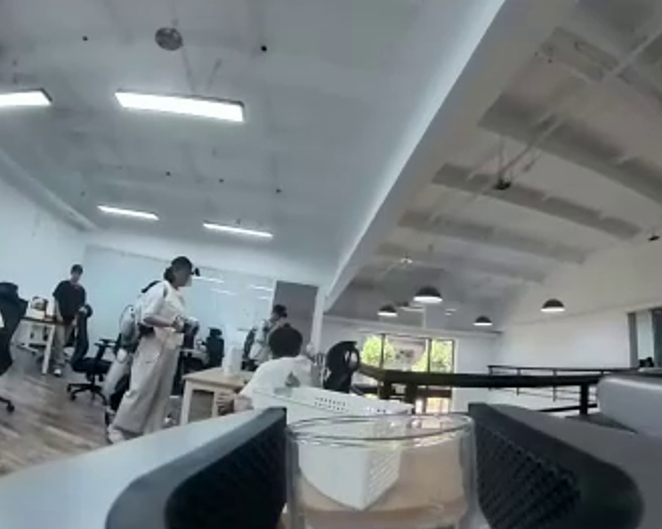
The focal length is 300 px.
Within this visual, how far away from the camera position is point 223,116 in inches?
96.24

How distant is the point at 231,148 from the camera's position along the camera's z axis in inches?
172.11

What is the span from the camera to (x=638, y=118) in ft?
7.204

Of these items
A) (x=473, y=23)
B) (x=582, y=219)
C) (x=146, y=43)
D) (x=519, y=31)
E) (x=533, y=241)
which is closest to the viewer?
(x=519, y=31)

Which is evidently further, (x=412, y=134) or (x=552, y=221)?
(x=552, y=221)

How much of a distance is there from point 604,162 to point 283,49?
416.3 cm

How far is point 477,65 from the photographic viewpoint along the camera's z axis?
0.946 metres

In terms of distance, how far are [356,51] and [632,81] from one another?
8.406 ft

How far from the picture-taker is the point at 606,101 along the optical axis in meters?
2.204

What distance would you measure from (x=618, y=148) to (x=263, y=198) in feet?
19.120

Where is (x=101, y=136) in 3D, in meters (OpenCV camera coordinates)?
(-3.794, -2.048, 4.276)

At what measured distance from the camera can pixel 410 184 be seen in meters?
1.862

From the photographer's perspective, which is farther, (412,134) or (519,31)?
(412,134)

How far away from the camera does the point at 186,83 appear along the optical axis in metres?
3.185

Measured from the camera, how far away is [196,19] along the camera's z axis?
232.9 cm

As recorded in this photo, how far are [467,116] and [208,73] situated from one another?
3049mm

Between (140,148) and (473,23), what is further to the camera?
(140,148)

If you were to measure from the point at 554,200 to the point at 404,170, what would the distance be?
442.1 centimetres

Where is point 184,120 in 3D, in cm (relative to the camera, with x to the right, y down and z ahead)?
(-202.7, -193.7, 380.8)

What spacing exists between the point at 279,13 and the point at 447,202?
3.987m

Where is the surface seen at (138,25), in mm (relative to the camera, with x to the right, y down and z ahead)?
(-2005, -2348, 2371)

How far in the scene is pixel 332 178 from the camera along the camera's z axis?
4820mm

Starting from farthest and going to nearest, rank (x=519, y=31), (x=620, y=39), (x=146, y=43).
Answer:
1. (x=146, y=43)
2. (x=620, y=39)
3. (x=519, y=31)
